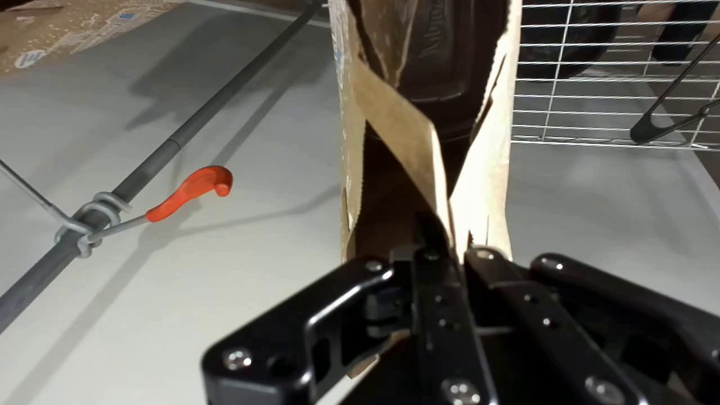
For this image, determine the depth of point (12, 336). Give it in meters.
0.596m
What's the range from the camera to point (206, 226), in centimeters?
78.6cm
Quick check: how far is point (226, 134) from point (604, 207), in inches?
35.7in
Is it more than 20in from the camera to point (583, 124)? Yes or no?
Yes
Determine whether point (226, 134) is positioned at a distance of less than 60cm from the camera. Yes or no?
No
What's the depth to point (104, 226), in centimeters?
58.4cm
